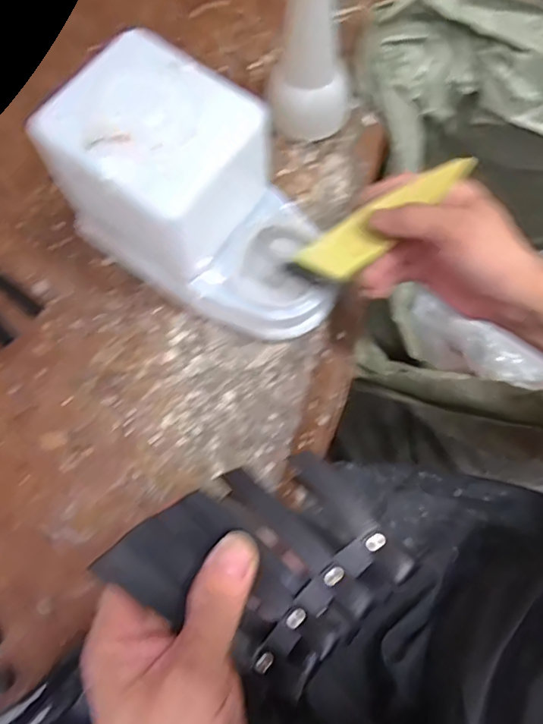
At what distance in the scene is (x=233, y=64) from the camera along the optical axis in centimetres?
43.8

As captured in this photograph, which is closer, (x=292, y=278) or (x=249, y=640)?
(x=249, y=640)

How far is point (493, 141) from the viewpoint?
49.4 centimetres

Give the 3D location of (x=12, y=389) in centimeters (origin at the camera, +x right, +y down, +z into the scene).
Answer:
(-19.2, 2.1, 35.8)

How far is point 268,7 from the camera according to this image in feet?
1.51

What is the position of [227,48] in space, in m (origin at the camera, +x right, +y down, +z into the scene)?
(-0.040, -0.287, 0.441)

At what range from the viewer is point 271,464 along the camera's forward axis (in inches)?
13.77

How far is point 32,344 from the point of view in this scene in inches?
14.35

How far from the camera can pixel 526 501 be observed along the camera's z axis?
1.602 ft

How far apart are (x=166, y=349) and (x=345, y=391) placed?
167 mm

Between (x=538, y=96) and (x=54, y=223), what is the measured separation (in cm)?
43.8

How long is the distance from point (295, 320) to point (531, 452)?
38.6 cm

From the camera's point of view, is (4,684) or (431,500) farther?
(431,500)

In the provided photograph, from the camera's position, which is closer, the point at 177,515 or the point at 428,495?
the point at 177,515

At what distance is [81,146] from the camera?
0.911 feet

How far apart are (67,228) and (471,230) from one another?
0.30 meters

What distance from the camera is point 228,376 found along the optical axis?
36.6 cm

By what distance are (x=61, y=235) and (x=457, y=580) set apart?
0.45 metres

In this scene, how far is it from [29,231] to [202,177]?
19.1cm

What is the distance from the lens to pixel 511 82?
1.429ft

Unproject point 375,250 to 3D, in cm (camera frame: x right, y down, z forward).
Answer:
(7.0, -7.6, 32.6)

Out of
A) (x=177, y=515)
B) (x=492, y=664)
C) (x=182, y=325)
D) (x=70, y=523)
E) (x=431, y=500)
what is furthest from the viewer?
(x=431, y=500)

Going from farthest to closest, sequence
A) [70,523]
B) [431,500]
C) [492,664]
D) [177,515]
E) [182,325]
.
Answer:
1. [431,500]
2. [182,325]
3. [70,523]
4. [492,664]
5. [177,515]
